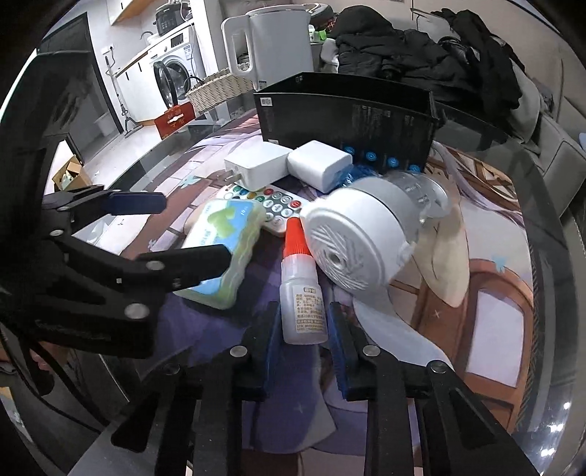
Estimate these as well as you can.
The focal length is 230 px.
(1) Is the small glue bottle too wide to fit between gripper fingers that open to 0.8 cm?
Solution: Yes
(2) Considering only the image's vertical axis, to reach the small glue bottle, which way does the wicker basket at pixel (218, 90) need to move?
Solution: Down
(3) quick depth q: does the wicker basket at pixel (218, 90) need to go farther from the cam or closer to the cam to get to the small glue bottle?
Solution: Closer
